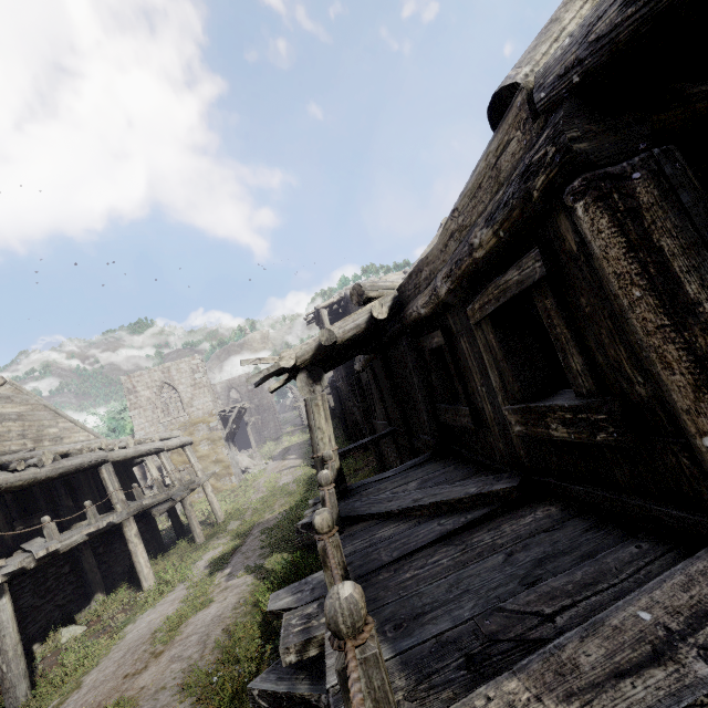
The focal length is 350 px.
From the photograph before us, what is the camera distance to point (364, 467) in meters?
19.3

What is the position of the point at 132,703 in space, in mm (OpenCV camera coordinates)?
(-3622, 5700, 5781)

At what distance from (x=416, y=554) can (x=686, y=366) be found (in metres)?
2.57

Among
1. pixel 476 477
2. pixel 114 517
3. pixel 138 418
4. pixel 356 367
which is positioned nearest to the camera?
pixel 476 477

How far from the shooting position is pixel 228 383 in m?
52.9

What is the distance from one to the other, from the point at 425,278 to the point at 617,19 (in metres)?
3.37

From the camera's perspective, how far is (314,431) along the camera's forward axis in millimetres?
6219

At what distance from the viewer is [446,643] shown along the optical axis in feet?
7.00

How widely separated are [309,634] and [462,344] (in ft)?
11.1

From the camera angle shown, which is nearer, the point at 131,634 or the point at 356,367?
the point at 131,634

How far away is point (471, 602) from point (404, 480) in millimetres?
3208

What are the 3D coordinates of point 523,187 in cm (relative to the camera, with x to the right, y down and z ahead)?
(118, -116, 247)

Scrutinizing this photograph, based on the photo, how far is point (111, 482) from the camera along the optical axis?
41.6ft

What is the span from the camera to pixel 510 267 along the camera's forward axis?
10.2 feet

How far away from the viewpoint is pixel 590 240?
2.07 metres

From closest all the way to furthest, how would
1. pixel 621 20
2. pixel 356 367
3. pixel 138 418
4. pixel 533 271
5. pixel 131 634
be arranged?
pixel 621 20 → pixel 533 271 → pixel 131 634 → pixel 356 367 → pixel 138 418

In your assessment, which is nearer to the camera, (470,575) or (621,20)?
(621,20)

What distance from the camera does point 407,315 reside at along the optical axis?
6152mm

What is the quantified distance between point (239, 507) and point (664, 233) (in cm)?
2209

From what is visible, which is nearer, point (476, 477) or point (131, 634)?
point (476, 477)

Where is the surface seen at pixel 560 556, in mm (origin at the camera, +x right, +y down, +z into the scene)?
(1450, 1427, 2488)

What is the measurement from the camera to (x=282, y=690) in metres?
2.66

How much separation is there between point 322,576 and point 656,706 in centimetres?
276
